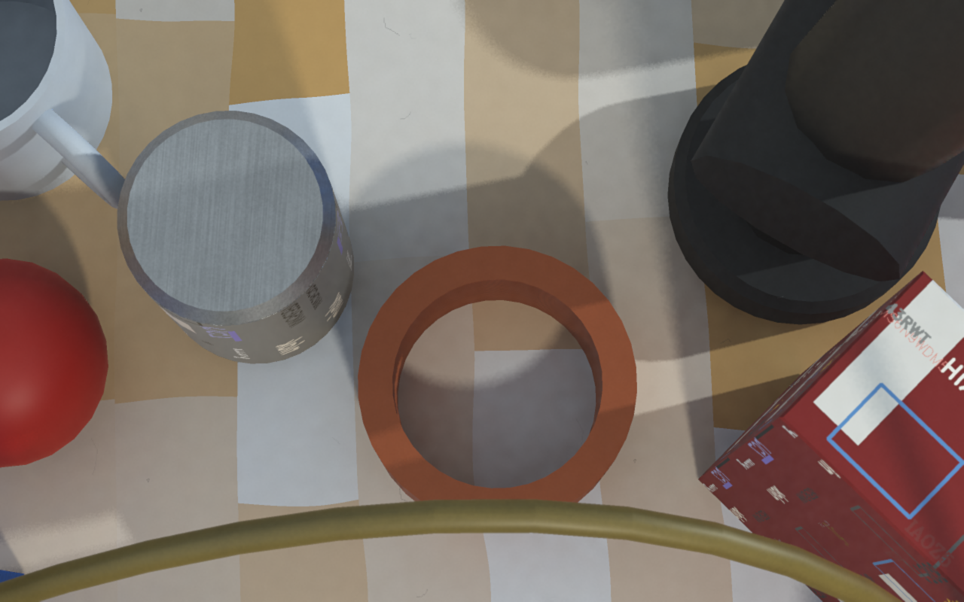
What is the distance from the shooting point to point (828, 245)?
698 millimetres

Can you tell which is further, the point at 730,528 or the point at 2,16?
the point at 2,16

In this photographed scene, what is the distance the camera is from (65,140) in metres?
0.752

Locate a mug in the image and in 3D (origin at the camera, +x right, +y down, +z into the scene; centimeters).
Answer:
(53, 103), at (-15.2, -7.0, 75.8)

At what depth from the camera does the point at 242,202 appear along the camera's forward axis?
2.364 feet

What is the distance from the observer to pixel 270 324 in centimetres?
73.6

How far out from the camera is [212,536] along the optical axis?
17.52 inches

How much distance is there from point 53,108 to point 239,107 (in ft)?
0.318

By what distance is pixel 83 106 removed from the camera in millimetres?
793

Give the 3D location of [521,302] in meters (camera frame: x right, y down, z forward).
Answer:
(0.015, 0.001, 0.825)

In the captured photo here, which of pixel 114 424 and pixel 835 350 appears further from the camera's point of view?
pixel 114 424

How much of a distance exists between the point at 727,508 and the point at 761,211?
0.152m

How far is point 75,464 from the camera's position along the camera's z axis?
2.680 ft

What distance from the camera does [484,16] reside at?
844mm

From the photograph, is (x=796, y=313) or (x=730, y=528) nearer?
(x=730, y=528)

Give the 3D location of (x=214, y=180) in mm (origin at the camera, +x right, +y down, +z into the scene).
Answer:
(-90, -41, 722)

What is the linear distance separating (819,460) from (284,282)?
0.208 meters

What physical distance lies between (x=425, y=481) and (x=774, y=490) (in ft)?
0.451
